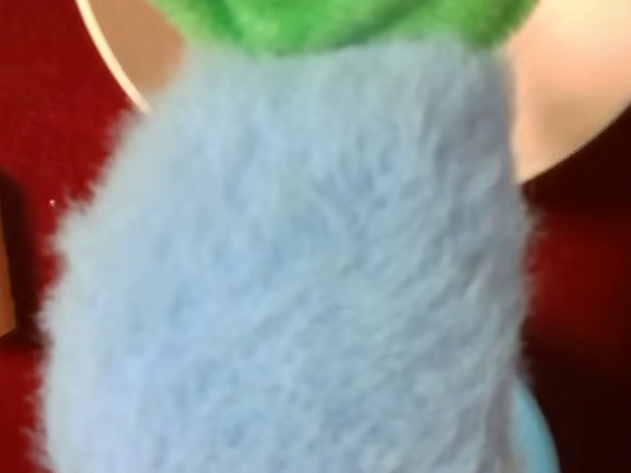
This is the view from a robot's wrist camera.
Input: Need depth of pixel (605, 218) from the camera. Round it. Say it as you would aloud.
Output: eleven inches
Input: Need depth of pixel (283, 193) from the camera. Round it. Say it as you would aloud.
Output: three inches
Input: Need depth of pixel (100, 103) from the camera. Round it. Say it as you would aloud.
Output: twelve inches
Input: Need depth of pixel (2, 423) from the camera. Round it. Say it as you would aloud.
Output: fourteen inches
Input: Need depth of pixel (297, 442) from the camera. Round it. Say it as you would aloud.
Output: three inches
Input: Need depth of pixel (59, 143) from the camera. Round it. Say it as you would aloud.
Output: twelve inches
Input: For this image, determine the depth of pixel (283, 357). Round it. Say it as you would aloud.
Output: three inches
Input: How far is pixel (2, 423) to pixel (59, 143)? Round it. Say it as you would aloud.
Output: five inches
